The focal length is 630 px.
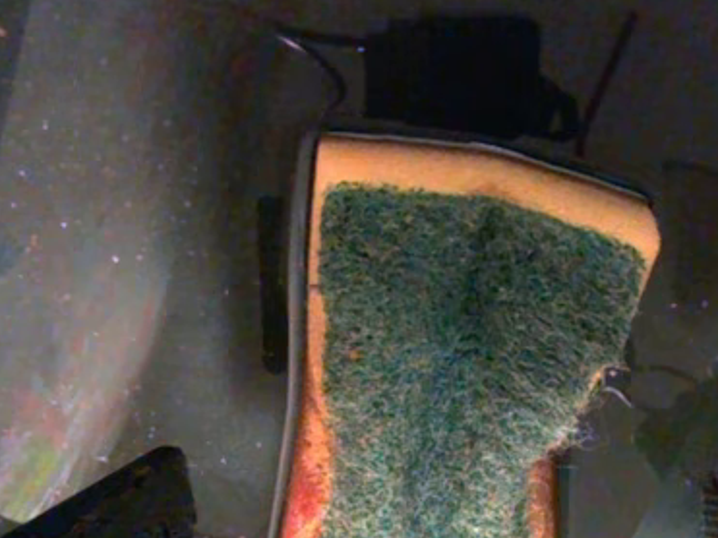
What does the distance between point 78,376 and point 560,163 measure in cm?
10.5

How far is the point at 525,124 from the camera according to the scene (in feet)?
0.36

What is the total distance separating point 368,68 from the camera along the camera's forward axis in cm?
11.1

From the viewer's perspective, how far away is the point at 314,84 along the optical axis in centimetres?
11.3

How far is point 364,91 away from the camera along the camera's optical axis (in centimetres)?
11.3

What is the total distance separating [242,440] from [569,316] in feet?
0.24

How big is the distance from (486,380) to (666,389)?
0.151 ft

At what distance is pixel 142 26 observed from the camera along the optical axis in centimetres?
11.5

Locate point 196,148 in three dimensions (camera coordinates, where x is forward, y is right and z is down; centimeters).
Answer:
(12.0, -2.9, -2.2)

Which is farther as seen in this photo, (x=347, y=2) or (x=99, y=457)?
(x=99, y=457)

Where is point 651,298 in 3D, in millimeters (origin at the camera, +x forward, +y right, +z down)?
(116, 57, 6)

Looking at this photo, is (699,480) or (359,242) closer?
(359,242)

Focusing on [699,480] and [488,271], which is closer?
[488,271]

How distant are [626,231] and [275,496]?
92mm

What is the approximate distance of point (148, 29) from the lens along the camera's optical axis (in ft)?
0.38

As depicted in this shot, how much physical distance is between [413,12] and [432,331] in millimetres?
55

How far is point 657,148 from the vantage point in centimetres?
10.8

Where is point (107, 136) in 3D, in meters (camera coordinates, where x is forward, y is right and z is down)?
(0.121, -0.045, -0.024)

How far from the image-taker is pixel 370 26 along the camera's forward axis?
10.9 cm

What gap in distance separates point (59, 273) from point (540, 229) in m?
0.09

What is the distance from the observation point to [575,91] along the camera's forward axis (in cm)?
10.7
